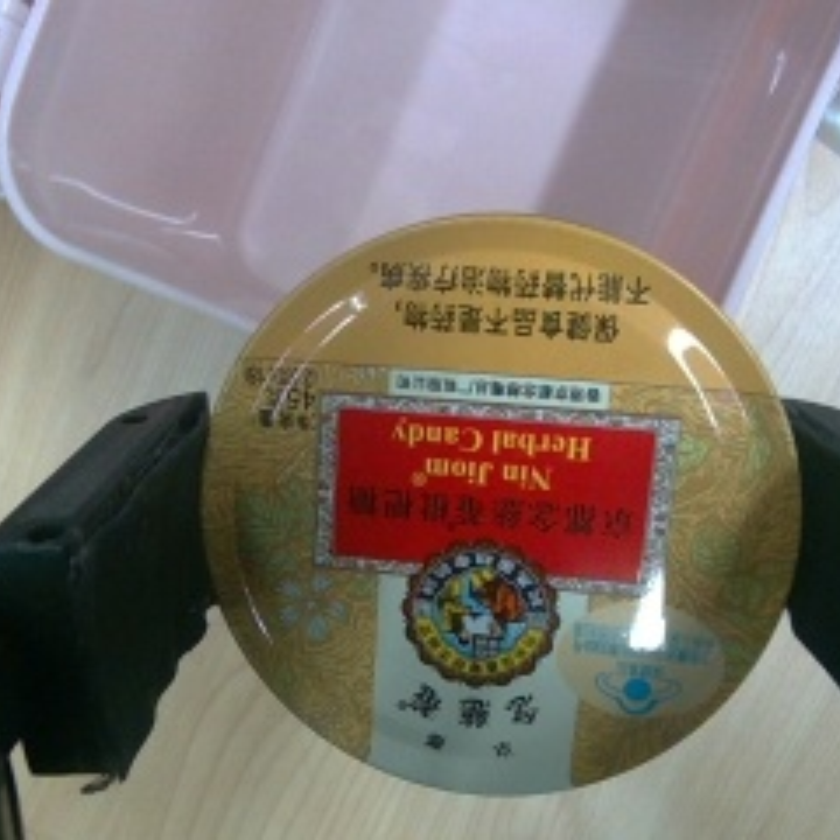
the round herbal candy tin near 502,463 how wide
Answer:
6.7 centimeters.
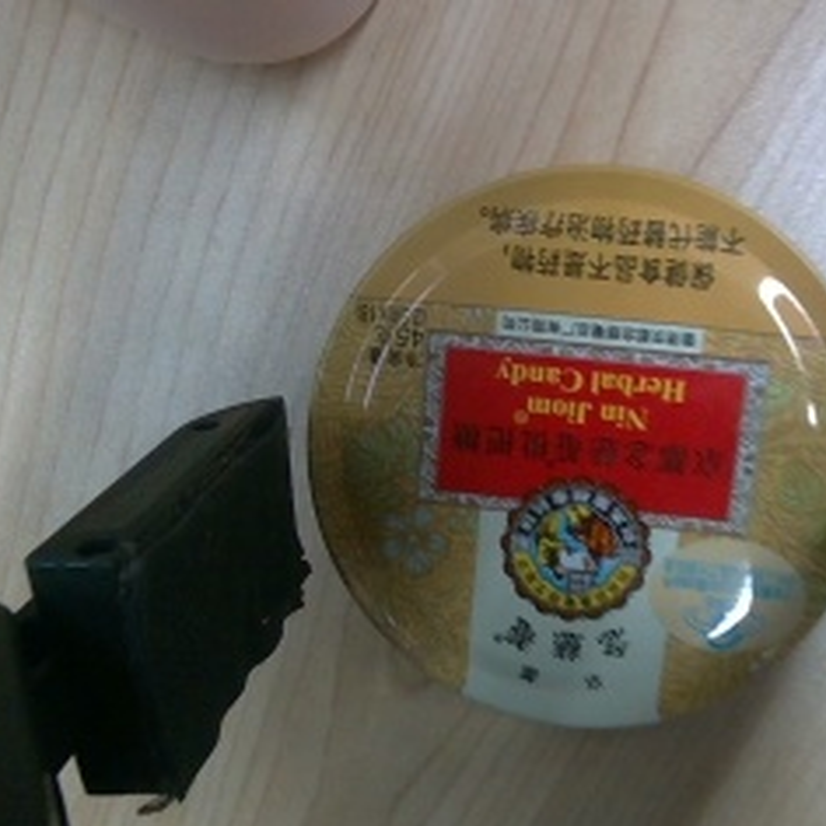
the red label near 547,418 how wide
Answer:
1.5 centimeters.
